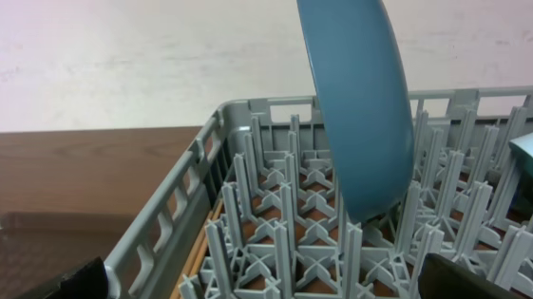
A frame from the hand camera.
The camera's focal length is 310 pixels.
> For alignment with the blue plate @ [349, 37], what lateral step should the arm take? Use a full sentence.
The lateral move that lines the hand up with the blue plate @ [349, 37] is 5 cm to the right.
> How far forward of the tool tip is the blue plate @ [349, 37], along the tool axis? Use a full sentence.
To be level with the blue plate @ [349, 37], the gripper must still advance 11 cm.
